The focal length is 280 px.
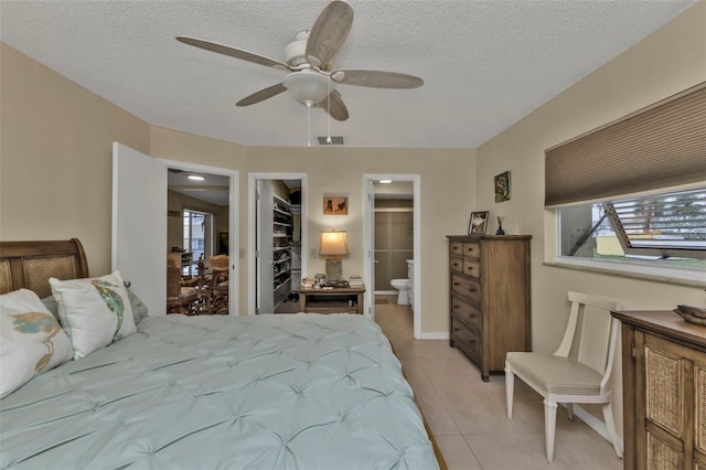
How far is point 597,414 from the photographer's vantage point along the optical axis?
79.0 inches

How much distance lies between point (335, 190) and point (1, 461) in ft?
10.9

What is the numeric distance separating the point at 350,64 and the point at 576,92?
173cm

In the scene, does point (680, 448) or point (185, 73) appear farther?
point (185, 73)

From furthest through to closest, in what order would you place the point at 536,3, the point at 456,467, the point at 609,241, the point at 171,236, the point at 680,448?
1. the point at 171,236
2. the point at 609,241
3. the point at 456,467
4. the point at 536,3
5. the point at 680,448

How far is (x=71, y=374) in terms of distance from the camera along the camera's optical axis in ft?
4.21

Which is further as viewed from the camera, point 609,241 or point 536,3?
point 609,241

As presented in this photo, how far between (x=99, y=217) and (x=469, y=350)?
12.3 ft

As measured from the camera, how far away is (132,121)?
2.84 m

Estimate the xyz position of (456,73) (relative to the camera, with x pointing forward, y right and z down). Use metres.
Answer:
(2.03, 0.74, -1.15)

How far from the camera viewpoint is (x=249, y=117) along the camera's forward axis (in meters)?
2.84

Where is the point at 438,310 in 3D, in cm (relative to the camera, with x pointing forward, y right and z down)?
(380, 114, 101)

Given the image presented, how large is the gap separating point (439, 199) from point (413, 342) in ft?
6.26

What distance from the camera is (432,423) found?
2.08 m

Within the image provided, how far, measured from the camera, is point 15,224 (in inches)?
72.4

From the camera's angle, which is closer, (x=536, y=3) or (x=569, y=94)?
(x=536, y=3)

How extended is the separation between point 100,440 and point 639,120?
2915 mm

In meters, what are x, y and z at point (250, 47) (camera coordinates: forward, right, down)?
(1.77, -0.63, -1.16)

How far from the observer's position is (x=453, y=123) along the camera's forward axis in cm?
296

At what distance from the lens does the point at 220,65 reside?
6.45 ft

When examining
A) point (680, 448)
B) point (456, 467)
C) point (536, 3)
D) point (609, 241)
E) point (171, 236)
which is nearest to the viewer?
point (680, 448)

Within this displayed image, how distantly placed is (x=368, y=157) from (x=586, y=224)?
244cm

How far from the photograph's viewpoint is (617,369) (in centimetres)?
186
